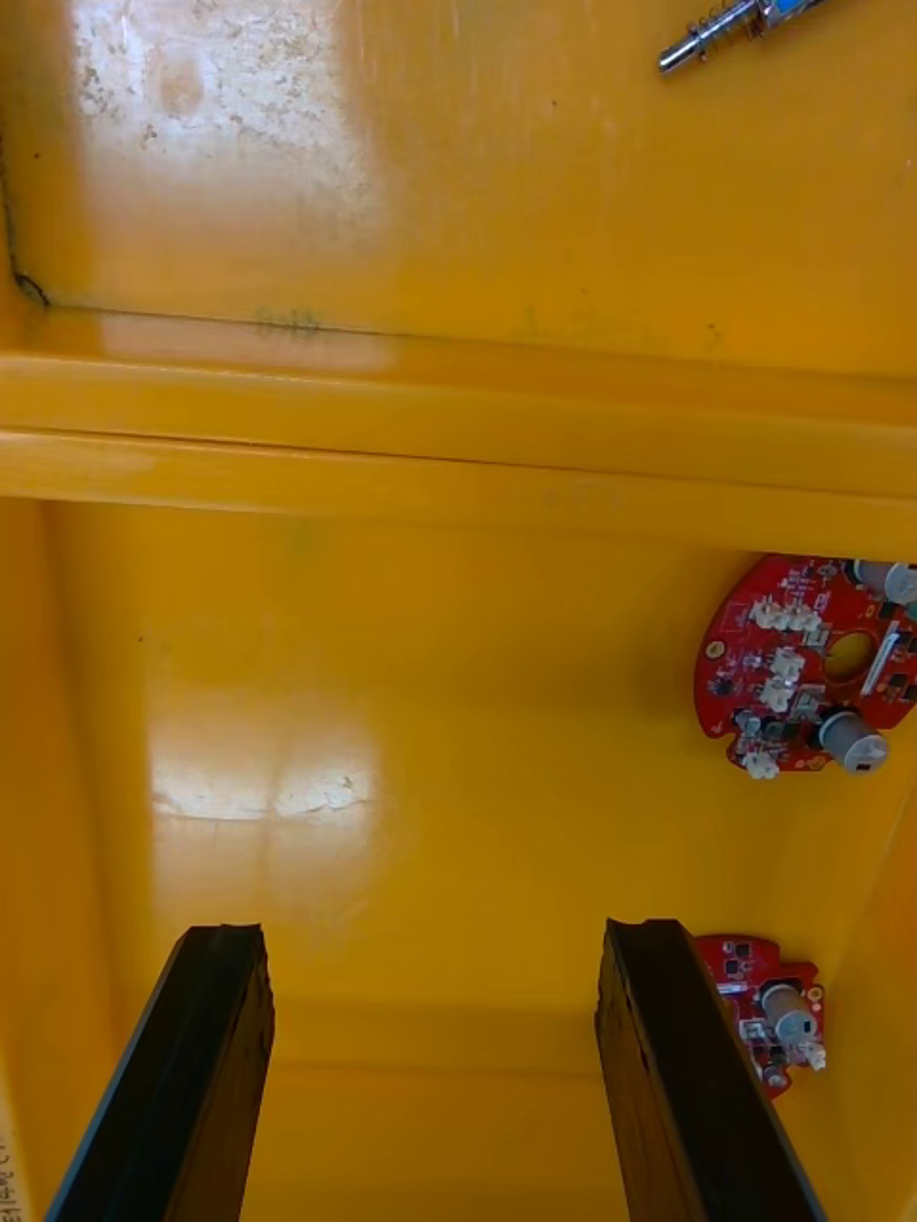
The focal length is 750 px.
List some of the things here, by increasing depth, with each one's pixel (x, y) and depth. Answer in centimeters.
1. red circuit board: [736, 655], 23.5 cm
2. red circuit board: [742, 969], 30.3 cm

